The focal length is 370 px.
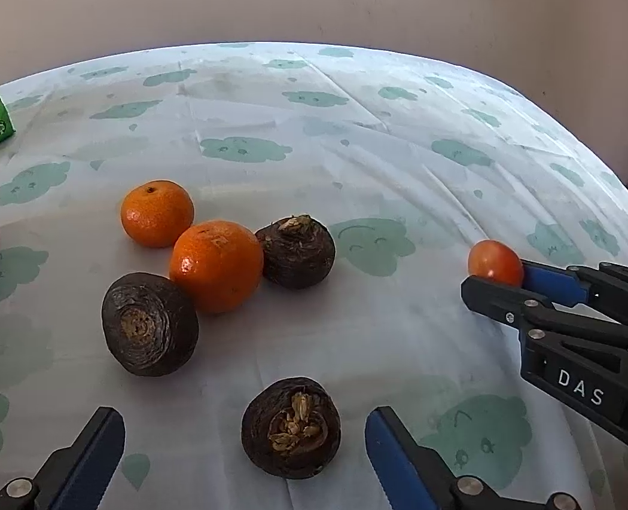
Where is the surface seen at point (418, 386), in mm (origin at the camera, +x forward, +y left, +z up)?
(149, -47, -55)

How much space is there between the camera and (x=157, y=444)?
11.3 cm

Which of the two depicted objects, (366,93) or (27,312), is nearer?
(27,312)

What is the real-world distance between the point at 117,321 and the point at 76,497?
73 mm

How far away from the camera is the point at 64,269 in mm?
163

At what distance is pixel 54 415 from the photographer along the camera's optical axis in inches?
4.32

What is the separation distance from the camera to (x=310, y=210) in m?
0.221

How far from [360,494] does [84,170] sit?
0.265m

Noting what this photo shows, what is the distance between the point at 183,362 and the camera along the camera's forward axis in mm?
125

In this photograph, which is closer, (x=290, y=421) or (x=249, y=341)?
(x=290, y=421)

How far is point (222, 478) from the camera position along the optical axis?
0.109m

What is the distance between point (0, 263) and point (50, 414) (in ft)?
0.365

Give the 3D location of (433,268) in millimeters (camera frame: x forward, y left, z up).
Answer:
(202, -68, -6)

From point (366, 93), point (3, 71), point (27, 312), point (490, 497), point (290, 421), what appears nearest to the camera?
point (490, 497)

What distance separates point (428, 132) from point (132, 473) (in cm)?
35.8

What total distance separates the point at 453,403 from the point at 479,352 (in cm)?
3.4

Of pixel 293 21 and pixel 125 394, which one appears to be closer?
pixel 125 394

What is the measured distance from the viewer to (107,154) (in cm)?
24.4

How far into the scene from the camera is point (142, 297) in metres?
0.120

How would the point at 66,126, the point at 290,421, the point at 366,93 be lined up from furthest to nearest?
the point at 366,93, the point at 66,126, the point at 290,421

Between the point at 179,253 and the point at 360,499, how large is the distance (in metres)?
0.117

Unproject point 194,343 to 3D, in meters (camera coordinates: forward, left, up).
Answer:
(0.127, 0.044, -0.032)

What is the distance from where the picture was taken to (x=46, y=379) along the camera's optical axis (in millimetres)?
120
